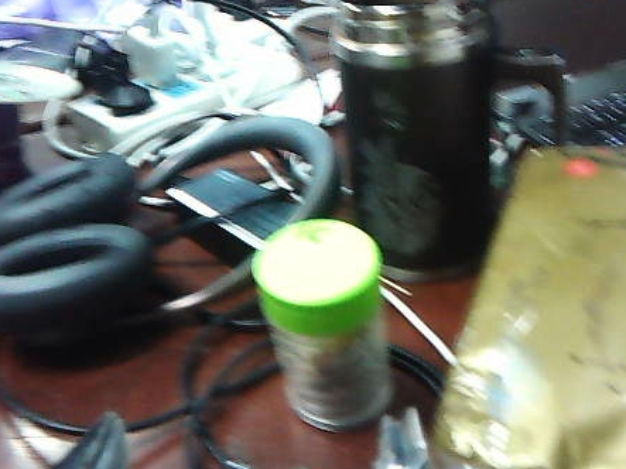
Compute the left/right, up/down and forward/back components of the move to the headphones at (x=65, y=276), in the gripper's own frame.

left: 11 centimeters; down: 9 centimeters; forward: 19 centimeters

